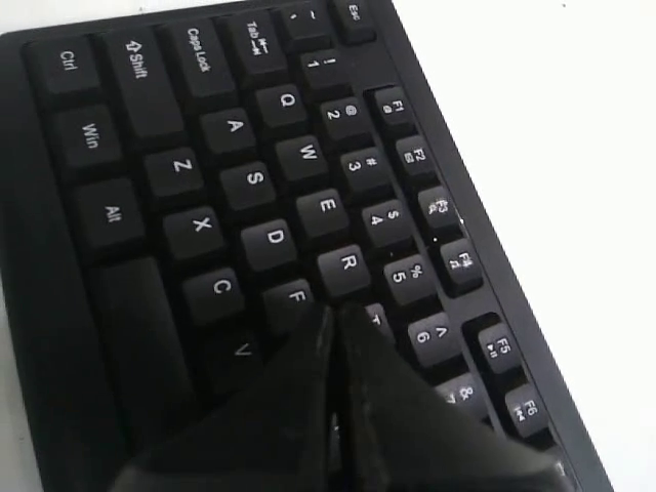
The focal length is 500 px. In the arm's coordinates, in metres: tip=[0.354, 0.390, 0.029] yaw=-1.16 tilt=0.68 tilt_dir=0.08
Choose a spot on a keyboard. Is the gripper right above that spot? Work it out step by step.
Keyboard: at (219, 168)
Going straight down, the gripper lands at: (309, 366)
Gap right in the picture ≈ -0.029 m
Gap up in the picture ≈ 0.057 m
Picture right, in the arm's axes = (cos(yaw), sin(yaw)) = (cos(-1.16), sin(-1.16)) = (0.399, -0.917)
Picture up, in the arm's axes = (-sin(yaw), cos(yaw)) = (0.917, 0.399)
Move = gap right · picture right + gap up · picture up = -0.029 · (0.399, -0.917) + 0.057 · (0.917, 0.399) = (0.041, 0.049) m
Target = tip + move = (0.354, 0.390) + (0.041, 0.049) = (0.395, 0.439) m
Length of the move = √(0.041² + 0.049²) = 0.064 m
Lined up (within 0.02 m)? 0.064 ≥ 0.02, so no
